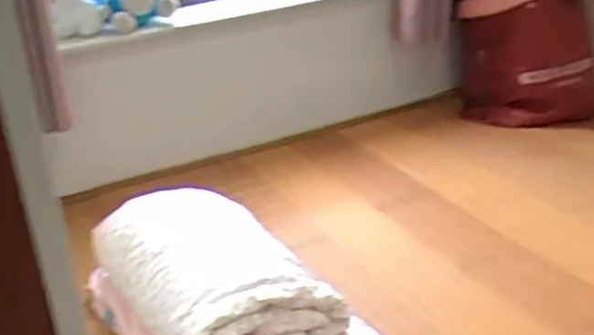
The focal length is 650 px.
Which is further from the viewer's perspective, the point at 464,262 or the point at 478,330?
the point at 464,262

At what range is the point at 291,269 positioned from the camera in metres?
1.348

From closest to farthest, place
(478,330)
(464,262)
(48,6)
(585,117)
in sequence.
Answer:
1. (478,330)
2. (464,262)
3. (48,6)
4. (585,117)

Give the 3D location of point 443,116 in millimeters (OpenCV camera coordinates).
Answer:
(544, -190, 2557)

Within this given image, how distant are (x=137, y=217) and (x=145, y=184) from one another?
2.291 feet

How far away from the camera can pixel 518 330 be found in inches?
56.46

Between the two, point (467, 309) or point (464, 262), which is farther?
point (464, 262)

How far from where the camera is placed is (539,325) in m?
1.464

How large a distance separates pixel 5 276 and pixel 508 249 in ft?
5.232

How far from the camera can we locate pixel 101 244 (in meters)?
1.354

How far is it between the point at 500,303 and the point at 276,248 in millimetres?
529

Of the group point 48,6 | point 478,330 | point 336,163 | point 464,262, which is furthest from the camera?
point 336,163

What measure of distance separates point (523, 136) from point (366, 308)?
1444 mm

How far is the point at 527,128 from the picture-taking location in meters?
2.640

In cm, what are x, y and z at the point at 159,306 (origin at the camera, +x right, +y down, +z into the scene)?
(-24.8, 25.2, 114.3)

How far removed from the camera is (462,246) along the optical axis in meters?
1.788

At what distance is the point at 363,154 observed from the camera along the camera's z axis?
2296mm

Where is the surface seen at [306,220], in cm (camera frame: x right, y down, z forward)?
(2.4, 15.3, 188.9)

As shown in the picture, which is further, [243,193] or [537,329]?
[243,193]

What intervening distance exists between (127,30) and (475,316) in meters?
1.535

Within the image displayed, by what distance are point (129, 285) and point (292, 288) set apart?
1.114ft

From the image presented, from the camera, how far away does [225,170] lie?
2238mm

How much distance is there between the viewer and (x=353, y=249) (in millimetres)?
1696
